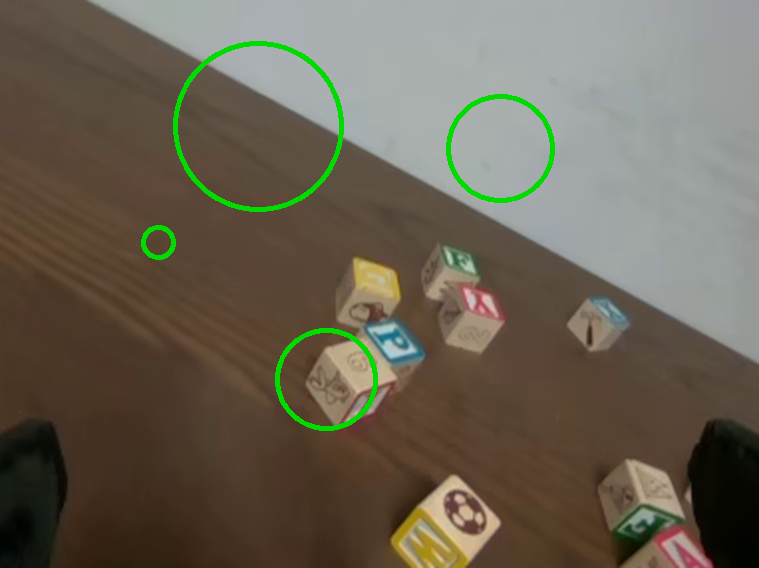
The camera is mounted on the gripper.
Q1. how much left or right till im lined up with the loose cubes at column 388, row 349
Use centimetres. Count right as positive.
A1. 0.9

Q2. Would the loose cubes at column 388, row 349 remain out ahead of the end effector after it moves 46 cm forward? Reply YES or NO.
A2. NO.

